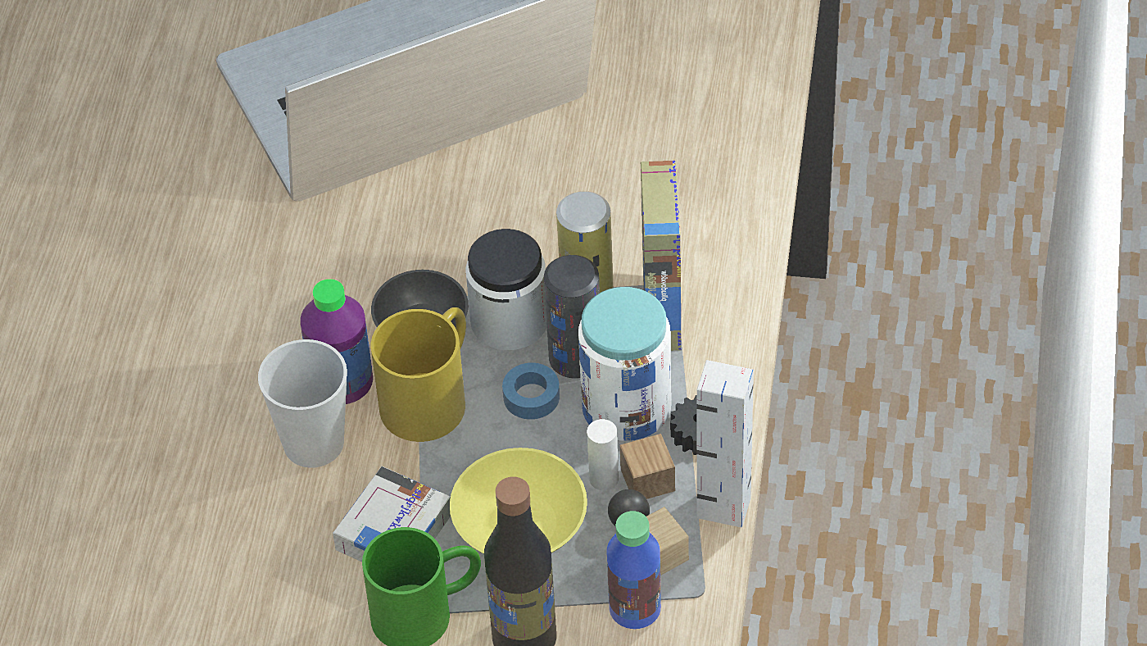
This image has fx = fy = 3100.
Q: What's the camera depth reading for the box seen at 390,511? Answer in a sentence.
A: The box seen at 390,511 sits 293 centimetres from the camera.
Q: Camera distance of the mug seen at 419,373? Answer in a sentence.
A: The camera's distance to the mug seen at 419,373 comes out to 307 centimetres.
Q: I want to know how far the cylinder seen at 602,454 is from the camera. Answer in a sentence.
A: By my estimate, the cylinder seen at 602,454 is 293 centimetres from the camera.
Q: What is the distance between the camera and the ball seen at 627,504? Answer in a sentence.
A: The distance between the lens and the ball seen at 627,504 is 292 centimetres.
